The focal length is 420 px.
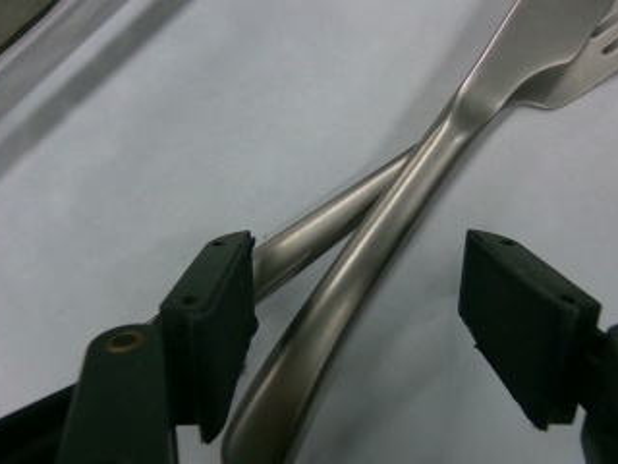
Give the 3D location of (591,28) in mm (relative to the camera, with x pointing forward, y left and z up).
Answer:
(109, -76, 55)

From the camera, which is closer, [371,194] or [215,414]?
[215,414]

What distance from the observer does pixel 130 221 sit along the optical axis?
120mm

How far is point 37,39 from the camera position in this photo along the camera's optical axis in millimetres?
123

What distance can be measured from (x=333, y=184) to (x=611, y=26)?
0.298 ft

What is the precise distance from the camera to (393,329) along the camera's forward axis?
114mm

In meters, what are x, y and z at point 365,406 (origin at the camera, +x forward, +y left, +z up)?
(0.114, -0.016, -0.048)

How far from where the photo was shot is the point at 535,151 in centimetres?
11.5

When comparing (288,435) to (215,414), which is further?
(288,435)

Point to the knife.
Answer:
[398, 223]

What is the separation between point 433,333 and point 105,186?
101 millimetres

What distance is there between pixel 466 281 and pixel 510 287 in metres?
0.017

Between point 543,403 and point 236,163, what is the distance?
0.092 metres

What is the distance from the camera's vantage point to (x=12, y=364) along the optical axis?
11.9 centimetres

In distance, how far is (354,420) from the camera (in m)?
0.114

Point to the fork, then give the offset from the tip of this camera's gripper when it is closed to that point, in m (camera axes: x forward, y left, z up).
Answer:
(591, 58), offset (0.001, -0.065, 0.056)

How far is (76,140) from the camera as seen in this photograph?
12.2cm

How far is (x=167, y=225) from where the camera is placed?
11.9cm
